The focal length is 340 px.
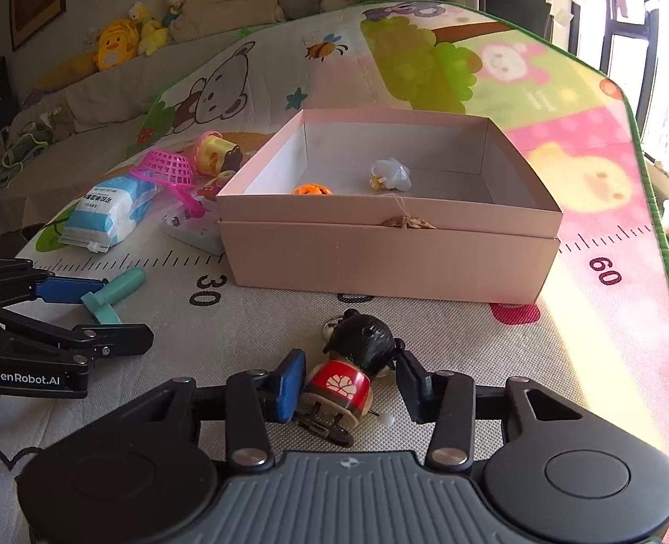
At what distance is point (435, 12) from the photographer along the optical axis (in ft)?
1.44

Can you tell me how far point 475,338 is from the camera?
0.18 m

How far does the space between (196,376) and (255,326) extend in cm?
4.7

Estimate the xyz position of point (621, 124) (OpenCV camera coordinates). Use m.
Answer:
(0.364, -0.193, 0.284)

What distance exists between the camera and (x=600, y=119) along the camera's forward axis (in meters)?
0.30

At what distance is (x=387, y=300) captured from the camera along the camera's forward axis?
0.21 meters

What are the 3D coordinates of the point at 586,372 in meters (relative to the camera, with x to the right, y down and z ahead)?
(0.144, 0.058, 0.149)

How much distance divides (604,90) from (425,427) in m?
0.49

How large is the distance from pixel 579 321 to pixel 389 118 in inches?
10.06

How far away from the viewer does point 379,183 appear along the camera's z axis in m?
0.31

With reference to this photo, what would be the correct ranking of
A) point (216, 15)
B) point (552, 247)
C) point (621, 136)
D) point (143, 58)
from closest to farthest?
1. point (552, 247)
2. point (621, 136)
3. point (216, 15)
4. point (143, 58)

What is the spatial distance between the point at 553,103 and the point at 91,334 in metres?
0.53

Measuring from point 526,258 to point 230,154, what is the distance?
307mm

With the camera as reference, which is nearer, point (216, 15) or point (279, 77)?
point (279, 77)

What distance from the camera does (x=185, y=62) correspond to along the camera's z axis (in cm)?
104.7

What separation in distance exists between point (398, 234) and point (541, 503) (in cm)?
15.1

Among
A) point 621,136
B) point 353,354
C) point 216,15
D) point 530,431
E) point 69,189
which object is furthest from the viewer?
point 216,15

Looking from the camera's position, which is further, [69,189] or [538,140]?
[69,189]

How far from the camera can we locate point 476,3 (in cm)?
58.1

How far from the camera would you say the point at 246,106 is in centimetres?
59.4

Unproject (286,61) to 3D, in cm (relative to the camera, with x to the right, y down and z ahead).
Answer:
(-9.5, -39.4, 54.4)

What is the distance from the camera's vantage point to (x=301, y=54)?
20.64 inches
